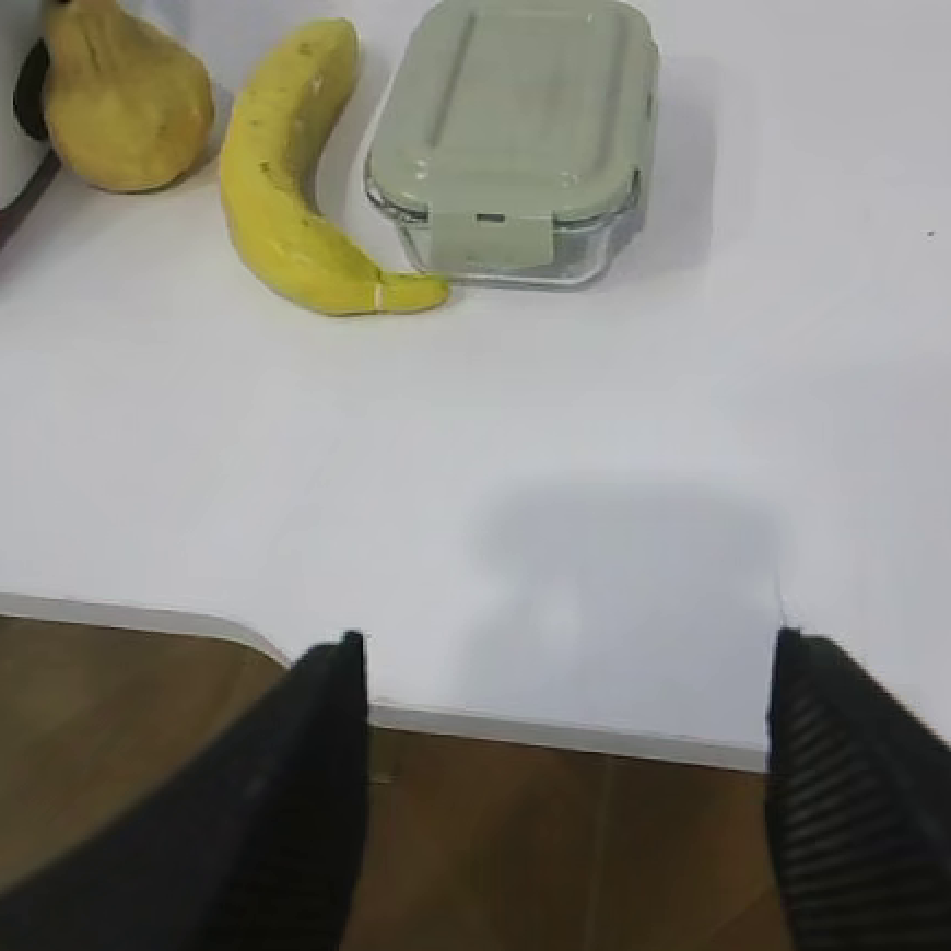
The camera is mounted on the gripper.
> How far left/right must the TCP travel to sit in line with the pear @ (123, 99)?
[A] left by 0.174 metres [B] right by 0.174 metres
A
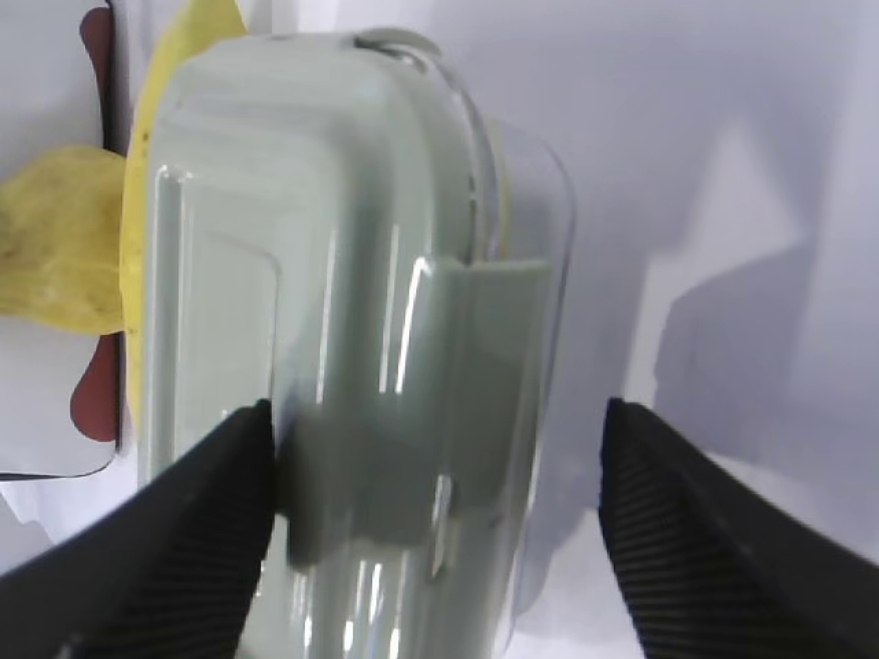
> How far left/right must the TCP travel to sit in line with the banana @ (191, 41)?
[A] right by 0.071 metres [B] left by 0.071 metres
B
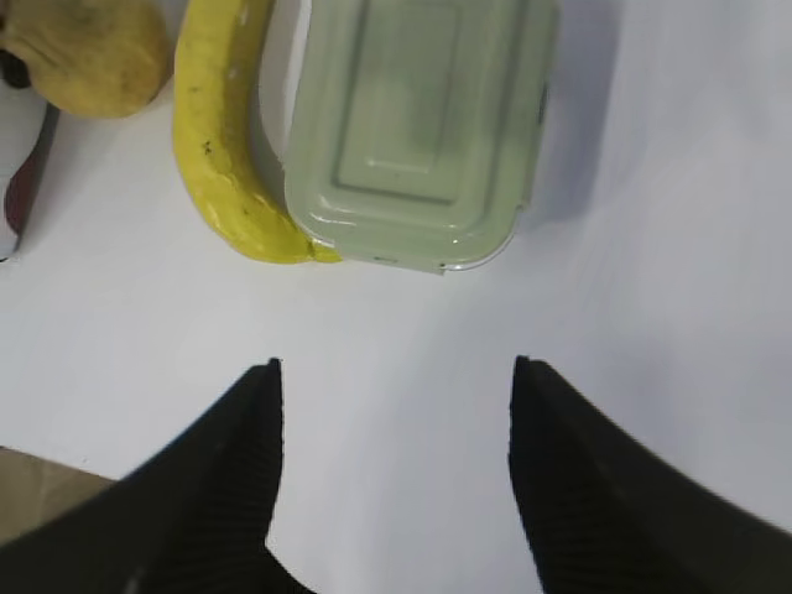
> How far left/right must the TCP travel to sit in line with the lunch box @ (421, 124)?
right by 0.015 metres
